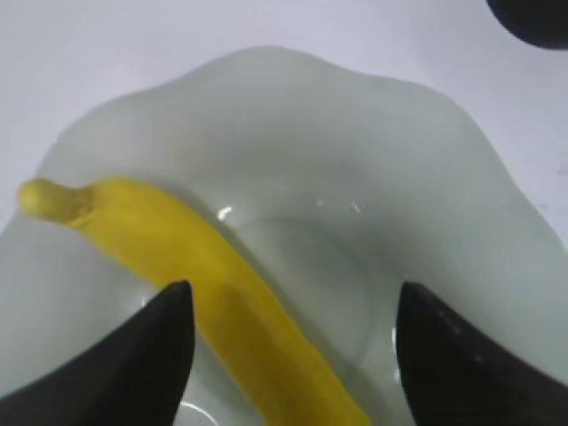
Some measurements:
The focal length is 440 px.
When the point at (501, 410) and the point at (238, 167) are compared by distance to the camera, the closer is the point at (501, 410).
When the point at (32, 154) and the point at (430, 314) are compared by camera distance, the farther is the point at (32, 154).
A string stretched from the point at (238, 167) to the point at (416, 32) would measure 11.5 cm.
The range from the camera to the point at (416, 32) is 22.3 cm.
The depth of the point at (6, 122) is 21.4 cm.
